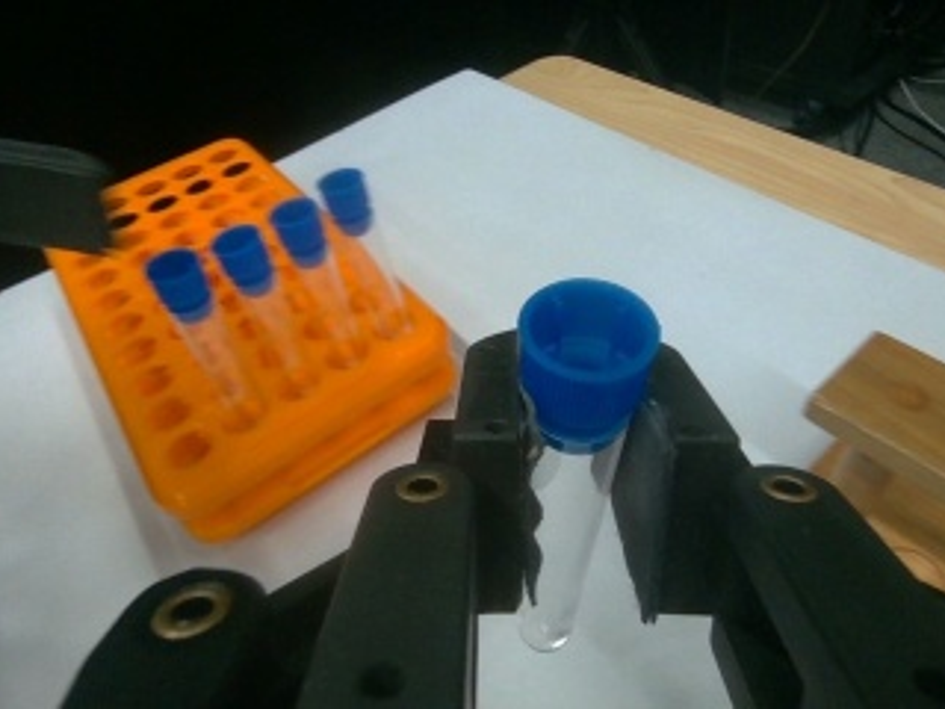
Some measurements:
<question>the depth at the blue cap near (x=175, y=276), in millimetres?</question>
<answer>The blue cap near (x=175, y=276) sits about 186 millimetres away.</answer>
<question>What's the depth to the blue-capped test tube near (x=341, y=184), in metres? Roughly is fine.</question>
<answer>Around 0.22 metres.</answer>
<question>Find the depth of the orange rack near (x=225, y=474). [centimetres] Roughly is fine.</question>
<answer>Estimated at 22 centimetres.</answer>
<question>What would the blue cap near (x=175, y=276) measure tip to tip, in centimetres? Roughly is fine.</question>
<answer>My estimate is 2 centimetres.</answer>
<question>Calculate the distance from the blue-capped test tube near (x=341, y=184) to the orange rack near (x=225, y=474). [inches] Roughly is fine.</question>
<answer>Close to 4 inches.</answer>
